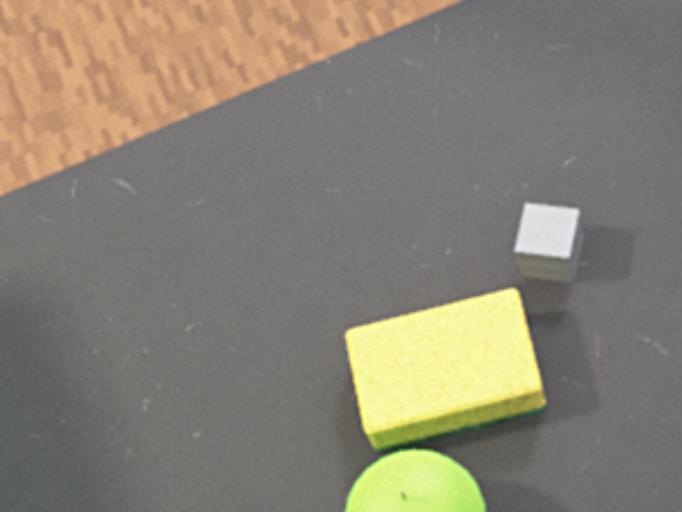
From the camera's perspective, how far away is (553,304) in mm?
1037

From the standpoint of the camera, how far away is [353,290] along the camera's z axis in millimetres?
1068

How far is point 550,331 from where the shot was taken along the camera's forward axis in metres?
1.030

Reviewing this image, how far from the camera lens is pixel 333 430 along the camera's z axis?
102.8cm
